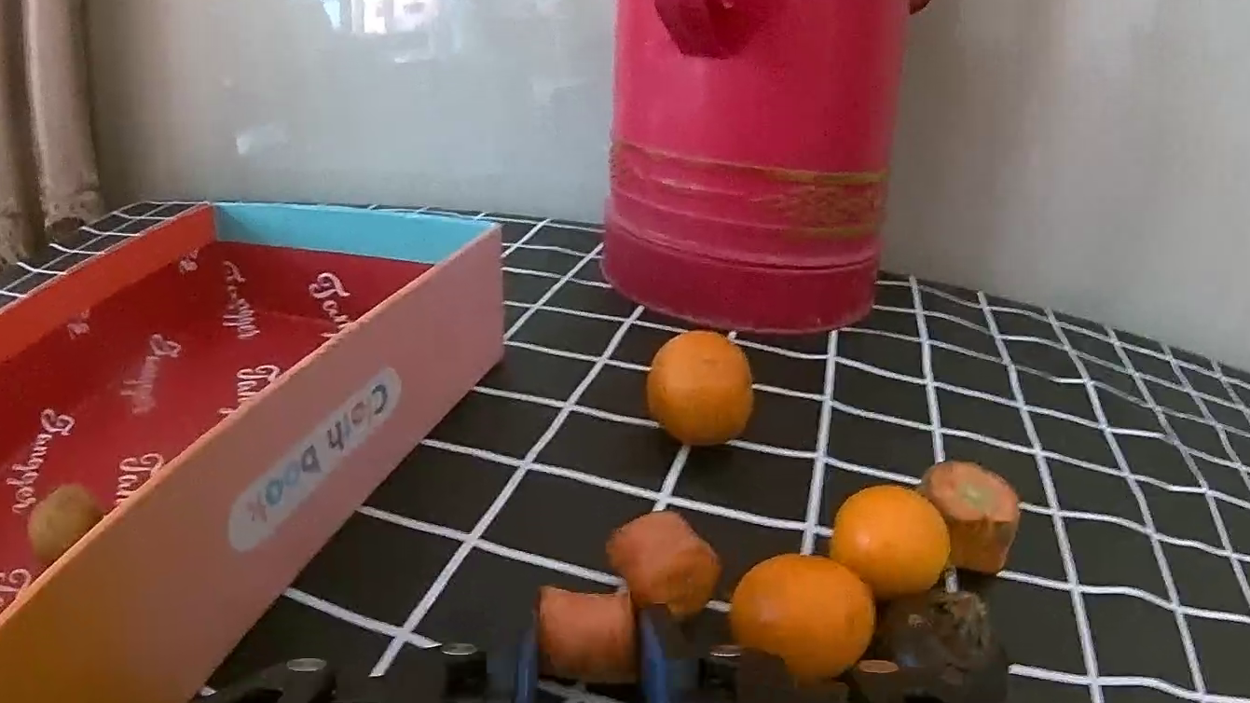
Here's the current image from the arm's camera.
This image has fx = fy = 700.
How wide must the gripper open to fit around the tangerine at pixel [702, 374]? Give it in centimeters.
Answer:
roughly 3.4 cm
Compute the depth of the box in camera coordinates. Give it in centimeters.
Answer:
roughly 26.7 cm
Where along the depth axis is the tangerine at pixel [702, 374], counting from the camera? Give it in centimeters.
Answer:
roughly 21.6 cm
